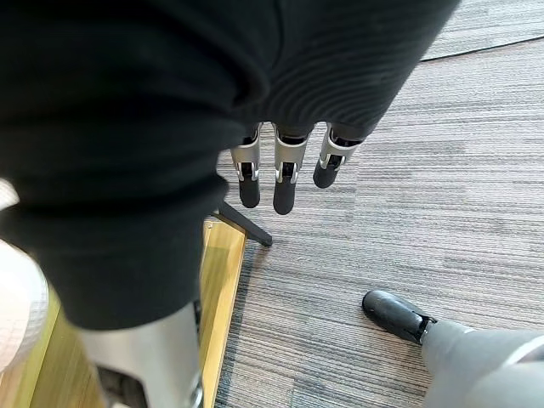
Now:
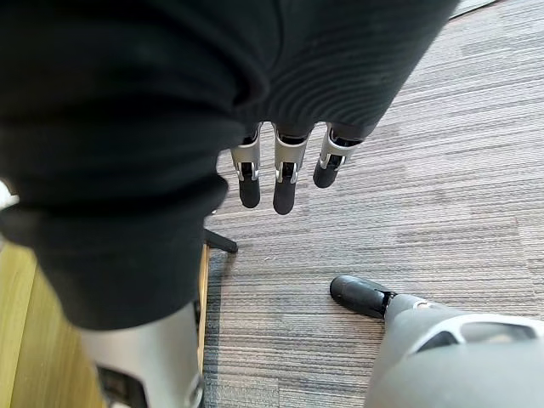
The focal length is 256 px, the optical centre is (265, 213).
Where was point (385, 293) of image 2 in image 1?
[423, 317]
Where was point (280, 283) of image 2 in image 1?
[310, 285]
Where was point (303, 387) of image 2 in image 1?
[319, 393]
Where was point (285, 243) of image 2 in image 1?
[321, 246]
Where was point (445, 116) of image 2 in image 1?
[518, 141]
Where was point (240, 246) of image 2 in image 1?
[274, 241]
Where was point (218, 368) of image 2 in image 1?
[236, 356]
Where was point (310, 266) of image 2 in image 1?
[345, 274]
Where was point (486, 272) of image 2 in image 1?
[534, 314]
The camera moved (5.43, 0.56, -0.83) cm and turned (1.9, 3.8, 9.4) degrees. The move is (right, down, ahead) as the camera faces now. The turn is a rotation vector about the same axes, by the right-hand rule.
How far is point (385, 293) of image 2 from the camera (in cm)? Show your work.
In image 1: (423, 317)
Lens distortion: small
With the camera's turn undone = (423, 317) rotated by (-1.9, -3.8, -9.4) degrees = (417, 297)
Disparity in x = 417 - 385 = 32 px
Pixels from centre = 417 - 265 = 152 px
Depth = (focal length * move right - pixels from centre * move ahead) / disparity = (256 * 5.43 - 152 * (-0.83)) / 32 = (1390.08 - (-126.16)) / 32 = 1516.24 / 32 = 47.4 cm
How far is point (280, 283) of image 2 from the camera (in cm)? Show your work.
In image 1: (310, 285)
Lens distortion: small
With the camera's turn undone = (310, 285) rotated by (-1.9, -3.8, -9.4) degrees = (305, 286)
Disparity in x = 305 - 280 = 25 px
Pixels from centre = 305 - 265 = 40 px
Depth = (focal length * move right - pixels from centre * move ahead) / disparity = (256 * 5.43 - 40 * (-0.83)) / 25 = (1390.08 - (-33.2)) / 25 = 1423.28 / 25 = 56.9 cm
